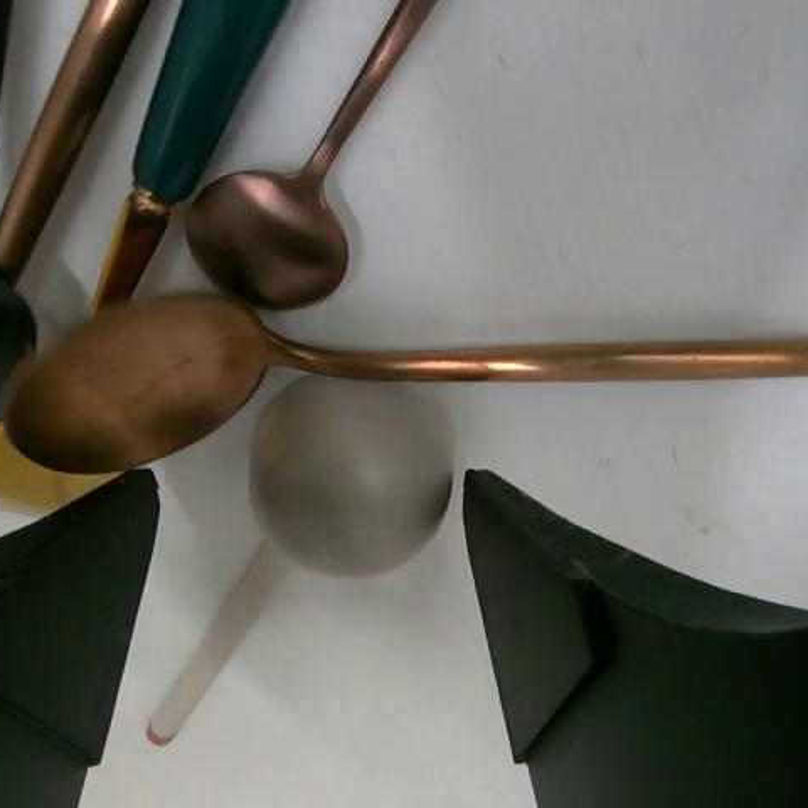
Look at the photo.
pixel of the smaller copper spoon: (268, 236)
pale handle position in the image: (219, 648)
